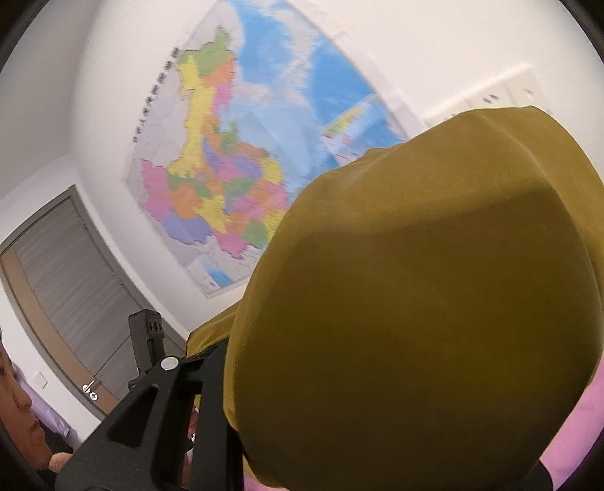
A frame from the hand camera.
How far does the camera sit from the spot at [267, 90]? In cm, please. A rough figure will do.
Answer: 39
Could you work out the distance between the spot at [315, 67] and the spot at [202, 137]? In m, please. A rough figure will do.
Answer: 0.33
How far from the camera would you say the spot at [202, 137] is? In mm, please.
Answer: 508
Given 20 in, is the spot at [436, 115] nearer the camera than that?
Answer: Yes.
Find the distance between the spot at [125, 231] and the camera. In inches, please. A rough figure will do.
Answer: 40
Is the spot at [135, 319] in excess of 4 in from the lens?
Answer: Yes.
